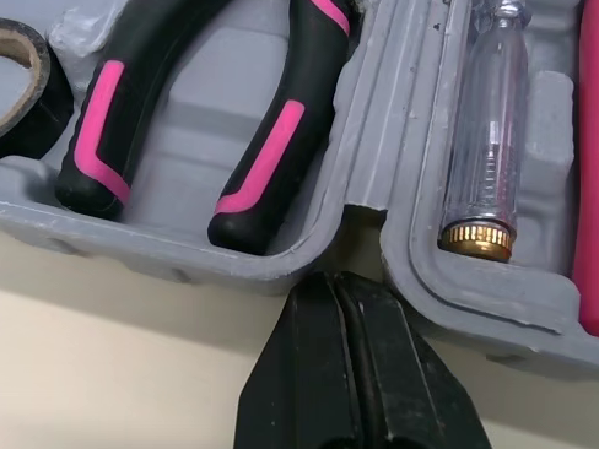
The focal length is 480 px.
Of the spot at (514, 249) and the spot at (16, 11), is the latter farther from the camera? Yes.
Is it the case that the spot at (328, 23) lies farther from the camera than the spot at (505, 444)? Yes.
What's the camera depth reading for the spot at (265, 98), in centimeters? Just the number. 11.1
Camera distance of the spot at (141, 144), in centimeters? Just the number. 10.5
